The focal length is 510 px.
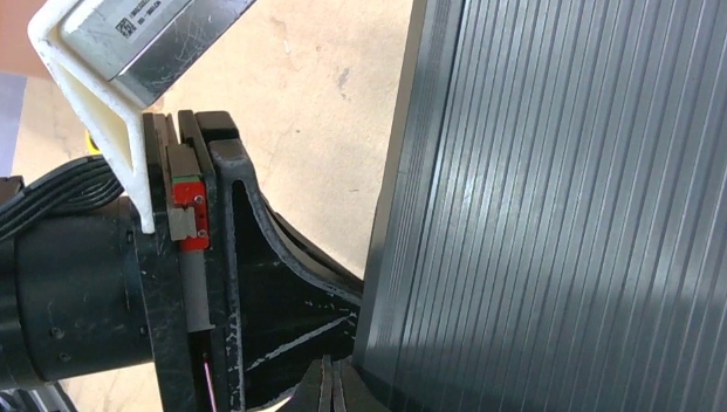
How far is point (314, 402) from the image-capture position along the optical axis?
9.7 centimetres

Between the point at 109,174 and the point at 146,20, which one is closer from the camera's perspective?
the point at 146,20

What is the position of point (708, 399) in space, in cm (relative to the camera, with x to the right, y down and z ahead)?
(6.5, 3.6, 9.5)

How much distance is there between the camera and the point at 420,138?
13.6 centimetres

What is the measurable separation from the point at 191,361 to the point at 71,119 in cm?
44.6

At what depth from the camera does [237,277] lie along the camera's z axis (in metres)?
0.160

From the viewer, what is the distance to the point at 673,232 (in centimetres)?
10.1

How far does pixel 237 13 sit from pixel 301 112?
189 millimetres

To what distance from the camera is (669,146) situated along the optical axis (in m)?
0.102

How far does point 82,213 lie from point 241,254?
0.048 metres

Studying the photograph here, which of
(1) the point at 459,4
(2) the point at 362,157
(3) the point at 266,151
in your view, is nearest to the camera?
(1) the point at 459,4

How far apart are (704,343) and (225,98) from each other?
0.317 m

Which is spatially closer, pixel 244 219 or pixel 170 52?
pixel 170 52

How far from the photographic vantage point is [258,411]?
18.3cm

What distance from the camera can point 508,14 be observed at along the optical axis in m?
0.125

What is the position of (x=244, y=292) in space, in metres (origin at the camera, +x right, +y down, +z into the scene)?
(-0.040, 0.029, 0.165)

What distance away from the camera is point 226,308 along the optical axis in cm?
15.4

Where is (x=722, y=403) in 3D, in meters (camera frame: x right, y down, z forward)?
(0.066, 0.036, 0.093)

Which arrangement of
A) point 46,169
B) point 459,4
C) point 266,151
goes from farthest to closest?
point 46,169 → point 266,151 → point 459,4

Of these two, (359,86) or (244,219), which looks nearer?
(244,219)

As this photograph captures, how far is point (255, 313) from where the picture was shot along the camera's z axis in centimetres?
17.1

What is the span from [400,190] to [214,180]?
5.0 centimetres
